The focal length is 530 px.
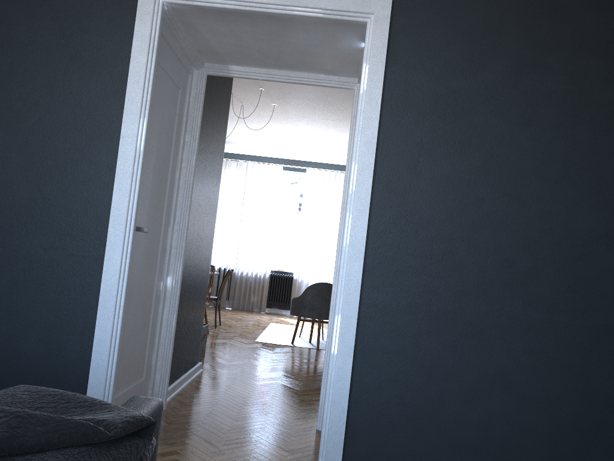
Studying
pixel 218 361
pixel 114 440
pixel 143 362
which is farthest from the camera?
pixel 218 361

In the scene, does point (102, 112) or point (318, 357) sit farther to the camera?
point (318, 357)

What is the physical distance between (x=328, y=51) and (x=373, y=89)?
2.37 feet

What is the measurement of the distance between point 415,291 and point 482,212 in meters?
0.47

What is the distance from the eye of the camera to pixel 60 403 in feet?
4.15

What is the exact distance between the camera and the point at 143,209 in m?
2.85

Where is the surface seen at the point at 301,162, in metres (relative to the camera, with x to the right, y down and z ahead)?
(-0.10, -1.47, 10.18)

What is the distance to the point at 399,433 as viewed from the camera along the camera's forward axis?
2.38 meters

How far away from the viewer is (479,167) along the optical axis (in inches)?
95.4

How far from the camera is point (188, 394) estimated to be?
12.5ft

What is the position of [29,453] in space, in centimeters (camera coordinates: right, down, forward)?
(-54, 42, 104)

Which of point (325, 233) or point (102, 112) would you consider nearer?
point (102, 112)

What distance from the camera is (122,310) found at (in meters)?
2.44

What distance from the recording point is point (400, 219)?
2.42m

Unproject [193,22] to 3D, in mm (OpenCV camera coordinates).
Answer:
(-606, -1154, 2836)

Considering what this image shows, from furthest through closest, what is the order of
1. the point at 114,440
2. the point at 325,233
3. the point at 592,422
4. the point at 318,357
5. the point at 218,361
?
the point at 325,233
the point at 318,357
the point at 218,361
the point at 592,422
the point at 114,440

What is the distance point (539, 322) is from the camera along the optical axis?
2384 mm

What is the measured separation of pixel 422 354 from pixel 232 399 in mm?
1850

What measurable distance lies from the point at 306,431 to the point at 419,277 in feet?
4.65

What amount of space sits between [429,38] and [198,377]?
312 centimetres

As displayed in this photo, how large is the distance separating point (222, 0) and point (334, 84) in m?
1.10

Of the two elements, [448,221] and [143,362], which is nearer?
[448,221]

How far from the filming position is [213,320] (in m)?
7.93
